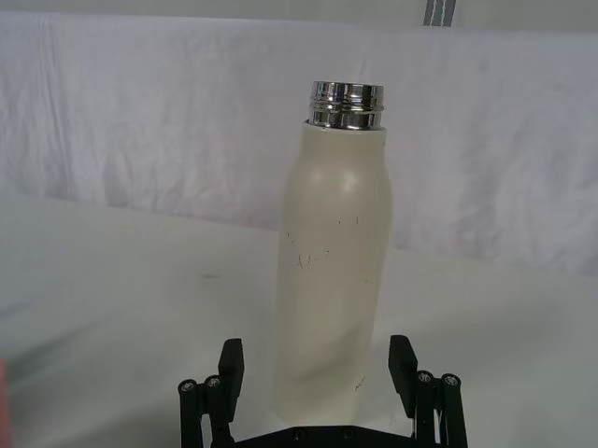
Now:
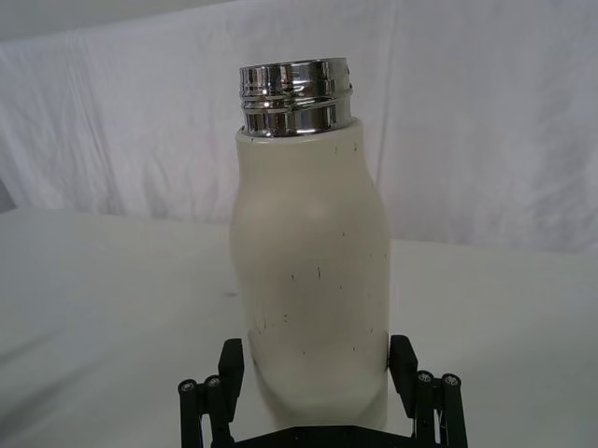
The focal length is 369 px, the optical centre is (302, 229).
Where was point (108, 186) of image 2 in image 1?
[63, 172]
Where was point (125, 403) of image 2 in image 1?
[125, 358]
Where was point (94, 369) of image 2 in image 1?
[85, 332]
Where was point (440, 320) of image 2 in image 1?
[390, 302]
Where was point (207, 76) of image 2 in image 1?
[190, 79]
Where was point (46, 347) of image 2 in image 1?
[26, 314]
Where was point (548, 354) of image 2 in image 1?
[469, 326]
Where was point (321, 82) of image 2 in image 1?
[369, 99]
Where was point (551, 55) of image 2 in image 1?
[477, 107]
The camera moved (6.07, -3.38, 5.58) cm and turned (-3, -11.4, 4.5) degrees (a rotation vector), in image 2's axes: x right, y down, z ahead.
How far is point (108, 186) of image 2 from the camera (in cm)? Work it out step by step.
Match in image 1: (63, 172)
Lens distortion: small
With the camera's turn undone = (63, 172) rotated by (3, 11.4, -4.5) degrees = (151, 173)
Parallax in x = 151 - 108 = 43 px
Pixels from centre = 151 - 302 = -151 px
Depth = (focal length * move right - pixels from centre * move ahead) / parallax = (369 * 6.07 - (-151) * 5.58) / 43 = (2239.83 - (-842.58)) / 43 = 3082.41 / 43 = 71.7 cm
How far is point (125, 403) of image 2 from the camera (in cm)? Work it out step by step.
Match in image 1: (125, 358)
Lens distortion: small
With the camera's turn undone = (125, 358) rotated by (3, 11.4, -4.5) degrees = (219, 338)
Parallax in x = 219 - 125 = 94 px
Pixels from centre = 219 - 302 = -83 px
Depth = (focal length * move right - pixels from centre * move ahead) / parallax = (369 * 6.07 - (-83) * 5.58) / 94 = (2239.83 - (-463.14)) / 94 = 2702.97 / 94 = 28.8 cm
